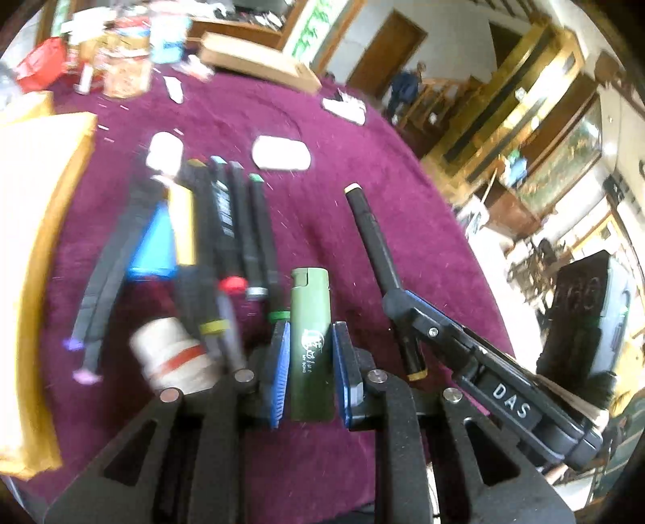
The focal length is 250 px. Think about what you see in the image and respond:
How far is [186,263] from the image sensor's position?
147 mm

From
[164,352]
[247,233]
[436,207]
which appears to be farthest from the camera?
[436,207]

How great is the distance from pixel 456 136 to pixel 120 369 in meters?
2.530

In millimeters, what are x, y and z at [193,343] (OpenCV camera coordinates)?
(-65, 44, 122)

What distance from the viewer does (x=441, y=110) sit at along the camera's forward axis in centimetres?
262.5

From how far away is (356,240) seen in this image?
0.269m

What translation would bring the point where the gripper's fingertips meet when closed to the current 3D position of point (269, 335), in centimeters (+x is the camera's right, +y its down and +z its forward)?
(-2.9, 1.6, 4.1)

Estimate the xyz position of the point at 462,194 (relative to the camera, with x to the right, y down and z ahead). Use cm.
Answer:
(144.3, -67.0, 198.5)

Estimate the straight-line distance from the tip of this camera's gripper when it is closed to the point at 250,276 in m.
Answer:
0.065

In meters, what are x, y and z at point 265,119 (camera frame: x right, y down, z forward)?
(-0.071, -0.229, 0.342)

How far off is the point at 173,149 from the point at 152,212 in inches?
3.54

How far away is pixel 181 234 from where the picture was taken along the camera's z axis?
153 mm

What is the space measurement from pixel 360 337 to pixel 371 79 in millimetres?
5133

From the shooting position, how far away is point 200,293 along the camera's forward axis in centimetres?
14.4

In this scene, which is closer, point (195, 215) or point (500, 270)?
point (195, 215)

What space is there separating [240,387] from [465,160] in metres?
2.311

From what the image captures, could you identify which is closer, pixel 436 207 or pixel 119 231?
pixel 119 231

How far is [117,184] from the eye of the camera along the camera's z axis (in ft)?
0.571

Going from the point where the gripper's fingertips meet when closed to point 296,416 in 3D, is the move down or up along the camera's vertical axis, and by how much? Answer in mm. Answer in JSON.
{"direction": "down", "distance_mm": 37}

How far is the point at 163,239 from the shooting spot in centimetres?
15.2

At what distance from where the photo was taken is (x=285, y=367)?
101 mm

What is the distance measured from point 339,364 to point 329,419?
0.035 metres

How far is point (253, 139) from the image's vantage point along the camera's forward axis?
0.974 ft

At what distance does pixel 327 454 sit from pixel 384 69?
5.284 metres

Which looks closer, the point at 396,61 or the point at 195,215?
the point at 195,215

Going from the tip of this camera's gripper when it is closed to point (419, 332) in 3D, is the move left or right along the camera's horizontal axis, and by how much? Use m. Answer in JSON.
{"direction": "right", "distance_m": 0.066}

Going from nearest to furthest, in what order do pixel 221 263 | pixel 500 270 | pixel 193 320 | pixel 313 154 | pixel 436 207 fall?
pixel 193 320
pixel 221 263
pixel 313 154
pixel 436 207
pixel 500 270
